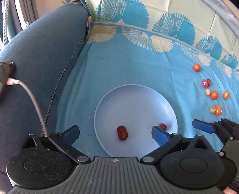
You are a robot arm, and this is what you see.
Q1. The red date @ x=122, y=132 — how long is it?
Options: 33mm | 70mm
A1. 33mm

Q2. Planning a pinch grasp on the red date @ x=122, y=132: how wide is it?
Options: 65mm | 21mm | 37mm
A2. 21mm

Q3. What's the depth of the pale blue plate @ x=134, y=95 in this frame?
Options: 553mm | 285mm
A3. 285mm

